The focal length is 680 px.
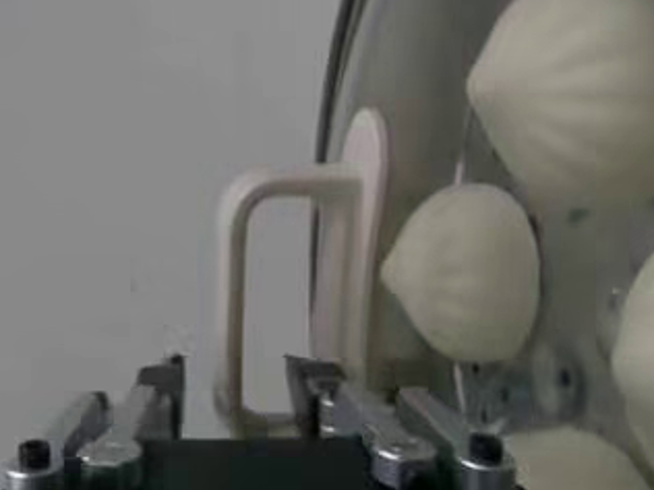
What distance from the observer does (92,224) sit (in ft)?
1.582

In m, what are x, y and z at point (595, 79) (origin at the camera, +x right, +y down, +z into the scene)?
(0.072, -0.046, 0.200)

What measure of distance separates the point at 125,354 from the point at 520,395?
1.002 feet

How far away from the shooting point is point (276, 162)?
0.511m

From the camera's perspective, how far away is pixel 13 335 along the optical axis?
47.9 centimetres

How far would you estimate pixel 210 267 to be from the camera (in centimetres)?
51.2

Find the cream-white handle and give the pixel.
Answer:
[234, 294]

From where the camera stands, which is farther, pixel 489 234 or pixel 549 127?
pixel 489 234

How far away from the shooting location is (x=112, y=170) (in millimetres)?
481

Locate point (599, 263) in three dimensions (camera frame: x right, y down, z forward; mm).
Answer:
(95, 6, 263)

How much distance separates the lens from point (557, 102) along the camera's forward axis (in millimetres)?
205

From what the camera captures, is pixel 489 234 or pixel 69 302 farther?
pixel 69 302

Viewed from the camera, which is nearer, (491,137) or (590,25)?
(590,25)

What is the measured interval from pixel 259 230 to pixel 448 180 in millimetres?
208

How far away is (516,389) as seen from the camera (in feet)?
1.018

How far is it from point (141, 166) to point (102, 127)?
0.133 ft

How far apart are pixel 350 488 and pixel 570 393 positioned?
144mm

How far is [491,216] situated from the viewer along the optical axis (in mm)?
291
